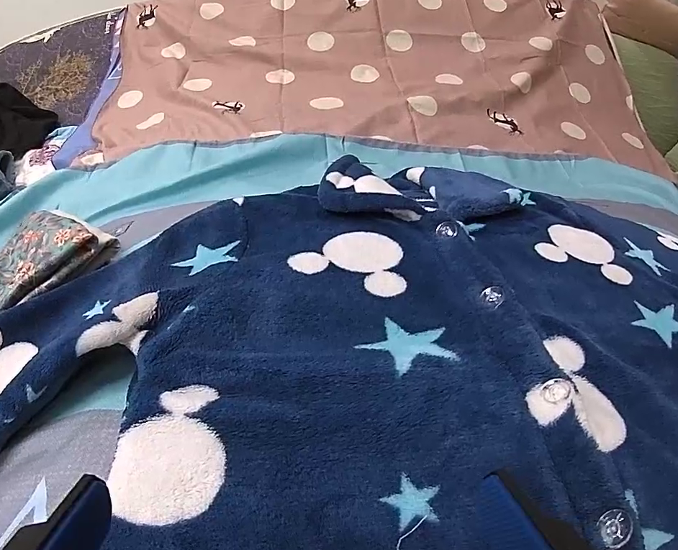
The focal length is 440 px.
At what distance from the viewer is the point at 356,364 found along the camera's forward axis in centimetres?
22.3

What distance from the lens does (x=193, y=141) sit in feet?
2.442

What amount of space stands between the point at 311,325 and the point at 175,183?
51.6cm

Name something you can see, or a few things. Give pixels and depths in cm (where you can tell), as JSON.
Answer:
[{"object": "folded floral cloth", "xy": [15, 270]}, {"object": "small navy fleece pyjama jacket", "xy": [339, 371], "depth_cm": 21.9}, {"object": "pink dotted sheet", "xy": [359, 55], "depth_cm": 103.5}]

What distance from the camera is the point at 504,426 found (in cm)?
18.9

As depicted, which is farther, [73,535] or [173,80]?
[173,80]

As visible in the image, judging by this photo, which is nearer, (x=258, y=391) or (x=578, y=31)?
(x=258, y=391)

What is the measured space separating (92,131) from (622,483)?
1.127 m

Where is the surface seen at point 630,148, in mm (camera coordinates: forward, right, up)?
(916, 740, 353)

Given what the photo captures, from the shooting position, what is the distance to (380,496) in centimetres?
16.1

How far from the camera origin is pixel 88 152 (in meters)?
0.811

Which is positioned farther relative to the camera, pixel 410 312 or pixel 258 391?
pixel 410 312

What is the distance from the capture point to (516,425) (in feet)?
0.621

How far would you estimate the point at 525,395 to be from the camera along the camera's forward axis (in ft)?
0.670

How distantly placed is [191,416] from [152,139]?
2.615ft

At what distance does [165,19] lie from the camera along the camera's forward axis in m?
1.056

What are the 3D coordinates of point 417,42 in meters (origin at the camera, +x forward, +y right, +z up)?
(1.047, 0.214, 0.621)

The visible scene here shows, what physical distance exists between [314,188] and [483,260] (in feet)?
0.586
